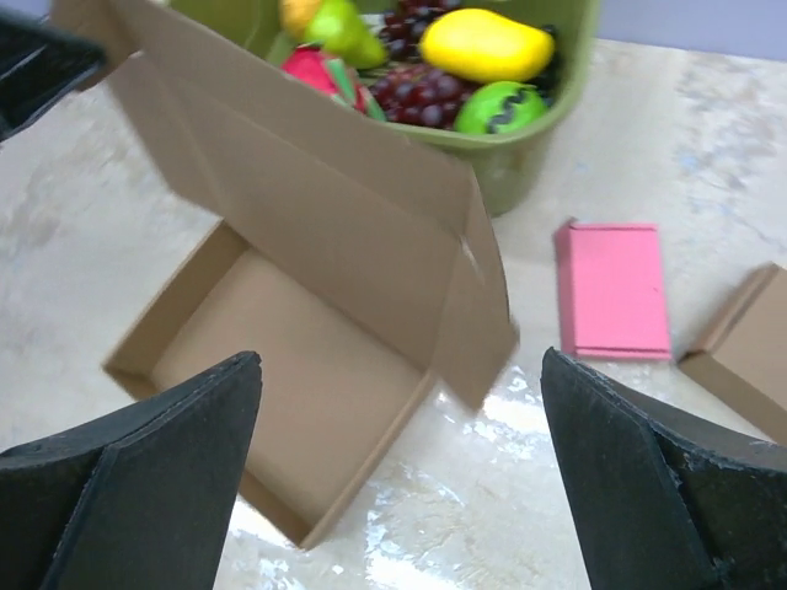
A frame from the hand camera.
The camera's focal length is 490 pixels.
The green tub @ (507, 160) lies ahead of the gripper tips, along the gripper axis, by 25.5 cm.
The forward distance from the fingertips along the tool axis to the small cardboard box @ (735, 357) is 12.8 cm.
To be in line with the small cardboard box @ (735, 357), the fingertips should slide 26.6 cm to the right.
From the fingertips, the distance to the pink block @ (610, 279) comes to 35.7 cm.
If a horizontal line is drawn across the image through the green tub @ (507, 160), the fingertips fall below it.
